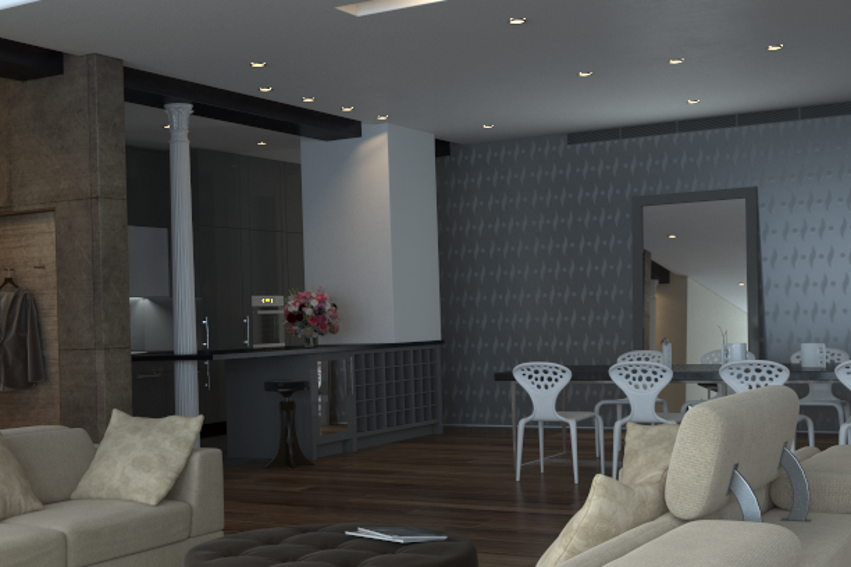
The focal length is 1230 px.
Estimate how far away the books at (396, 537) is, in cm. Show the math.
Opposite edges: (344, 532), (446, 540)
Physical span: about 37.0 cm
Apparent span = sqrt((446 - 344)^2 + (540 - 532)^2) = 102 px
Depth = focal length * physical span / apparent span = 1230 * 37.0 / 102 = 446.2 cm
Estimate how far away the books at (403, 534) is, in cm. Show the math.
Opposite edges: (348, 533), (444, 534)
Physical span: about 35.2 cm
Apparent span = sqrt((444 - 348)^2 + (534 - 533)^2) = 96 px
Depth = focal length * physical span / apparent span = 1230 * 35.2 / 96 = 451.0 cm
